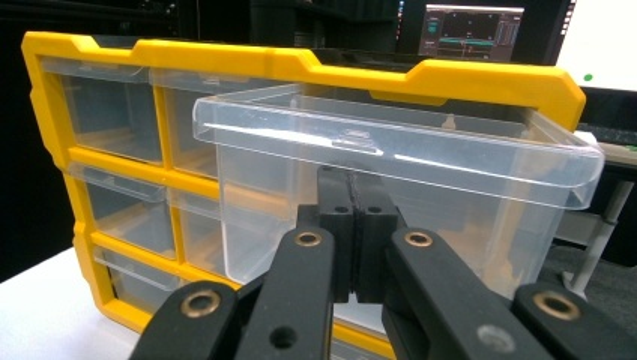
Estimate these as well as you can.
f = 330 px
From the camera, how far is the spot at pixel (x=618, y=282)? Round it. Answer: Roughly 149 cm
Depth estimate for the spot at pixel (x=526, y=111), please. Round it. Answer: Roughly 15 cm
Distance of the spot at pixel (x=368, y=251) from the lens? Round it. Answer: Roughly 8 cm
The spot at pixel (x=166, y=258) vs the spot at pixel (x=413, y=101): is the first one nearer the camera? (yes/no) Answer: No
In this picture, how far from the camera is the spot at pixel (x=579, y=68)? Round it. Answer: Roughly 120 cm
